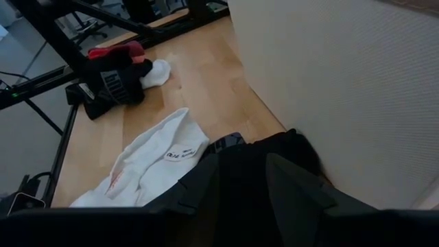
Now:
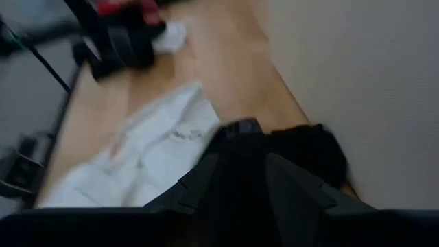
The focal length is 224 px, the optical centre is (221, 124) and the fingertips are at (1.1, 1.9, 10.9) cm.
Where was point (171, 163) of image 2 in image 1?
[168, 181]
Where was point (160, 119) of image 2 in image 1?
[154, 144]
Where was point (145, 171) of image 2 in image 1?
[145, 192]
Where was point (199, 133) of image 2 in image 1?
[191, 151]
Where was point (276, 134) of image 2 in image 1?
[257, 142]
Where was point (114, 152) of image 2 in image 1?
[114, 179]
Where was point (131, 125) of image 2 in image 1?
[128, 153]
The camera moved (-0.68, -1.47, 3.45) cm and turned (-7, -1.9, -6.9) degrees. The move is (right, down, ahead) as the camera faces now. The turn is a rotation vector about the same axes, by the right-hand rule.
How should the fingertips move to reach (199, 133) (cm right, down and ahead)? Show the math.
In image 1: (191, 151)
Lens distortion: small
Corrected for the turn = (191, 151) rotated by (7, 1.9, 6.9) degrees = (197, 120)
Parallax in y = 120 - 133 = -13 px
Pixels from centre = 120 - 124 = -4 px
Depth = (focal length * move down - pixels from centre * move ahead) / parallax = (224 * (-1.47) - (-4) * 3.45) / (-13) = (-329.28 - (-13.8)) / (-13) = -315.48 / (-13) = 24.3 cm
Right of the camera = (x - centre x) * depth / focal length = (199 - 221) * 24.3 / 224 = -2.4 cm
Down from the camera = (y - centre y) * depth / focal length = (133 - 124) * 24.3 / 224 = 1.0 cm
Offset = (right, down, depth) - fingertips = (-2.4, 1.0, 24.3) - (1.1, 1.9, 10.9) = (-3.5, -0.9, 13.4) cm
If I closed now, would that point be between the fingertips? no
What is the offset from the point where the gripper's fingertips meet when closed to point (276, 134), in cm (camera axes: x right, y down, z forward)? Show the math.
In image 1: (257, 142)
Lens distortion: small, but there's too little parallax to triangulate reliably
Estimated depth ≈ 25.1 cm
Right of the camera = (x - centre x) * depth / focal length = (276 - 221) * 25.1 / 224 = 6.2 cm
Down from the camera = (y - centre y) * depth / focal length = (134 - 124) * 25.1 / 224 = 1.1 cm
Offset = (right, down, depth) - fingertips = (6.2, 1.1, 25.1) - (1.1, 1.9, 10.9) = (5.1, -0.8, 14.2) cm
If I closed now, would that point be between the fingertips? no
